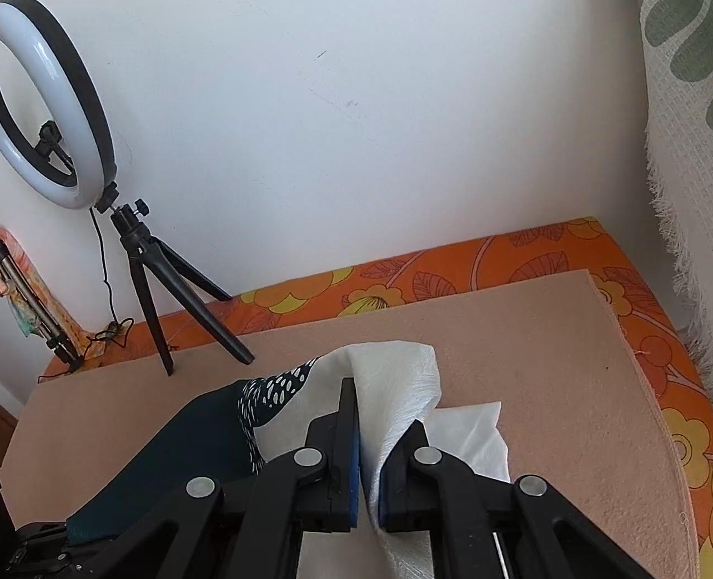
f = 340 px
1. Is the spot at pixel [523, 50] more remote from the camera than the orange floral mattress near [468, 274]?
no
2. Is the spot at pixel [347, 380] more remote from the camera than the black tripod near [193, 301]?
no
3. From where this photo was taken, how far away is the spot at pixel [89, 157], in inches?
It's about 7.0 in away.
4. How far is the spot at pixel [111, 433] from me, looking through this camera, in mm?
Looks like 324 mm.
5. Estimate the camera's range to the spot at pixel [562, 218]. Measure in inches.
Close to 13.3 in.
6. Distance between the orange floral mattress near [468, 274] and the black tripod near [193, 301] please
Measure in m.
Just about 0.277 m.
